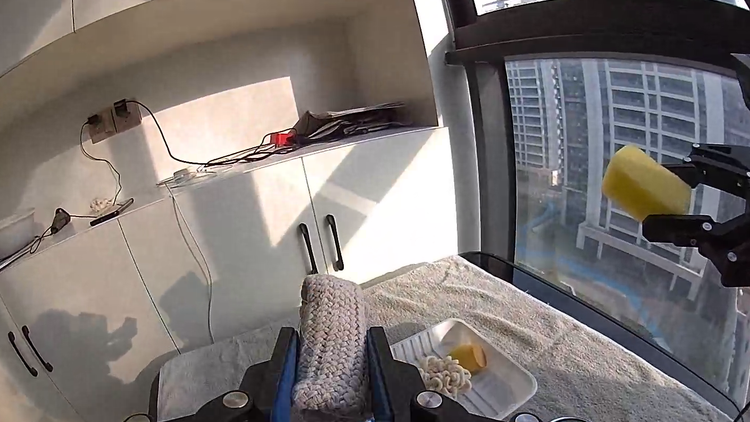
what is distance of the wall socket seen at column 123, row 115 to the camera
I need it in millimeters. 762
